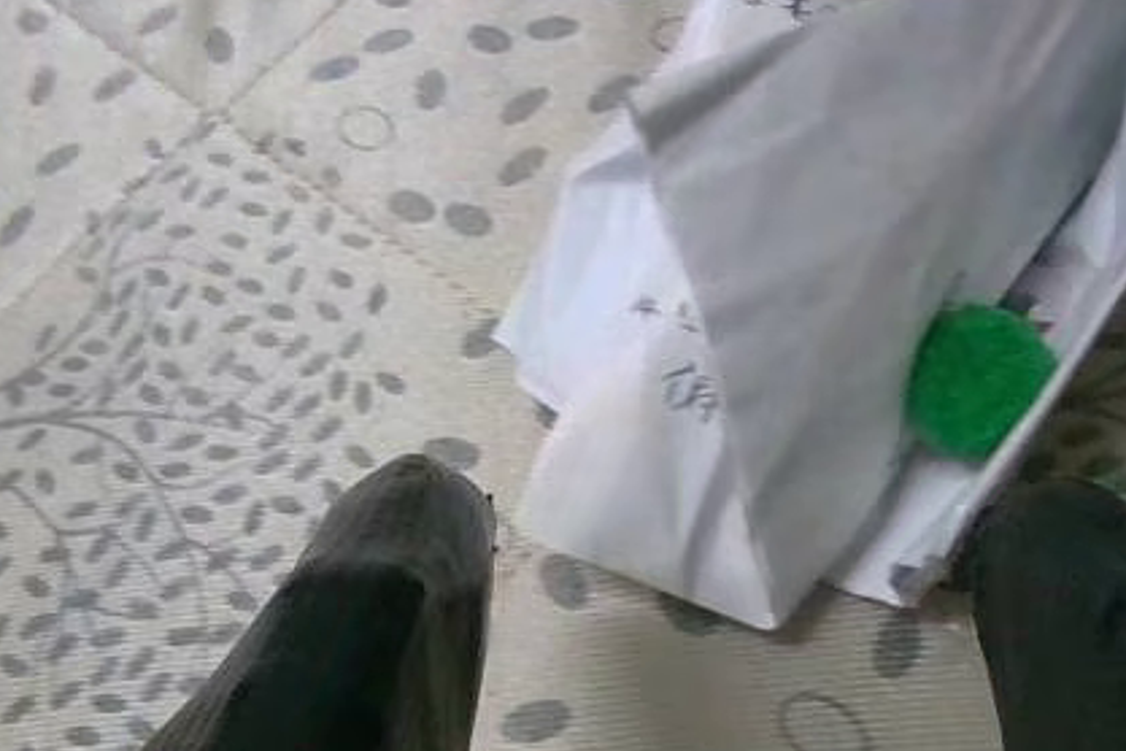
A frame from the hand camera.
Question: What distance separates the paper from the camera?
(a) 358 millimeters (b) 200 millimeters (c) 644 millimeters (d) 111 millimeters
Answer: (d)

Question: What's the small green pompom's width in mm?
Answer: 14 millimeters.

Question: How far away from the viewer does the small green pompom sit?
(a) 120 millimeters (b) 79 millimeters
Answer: (a)

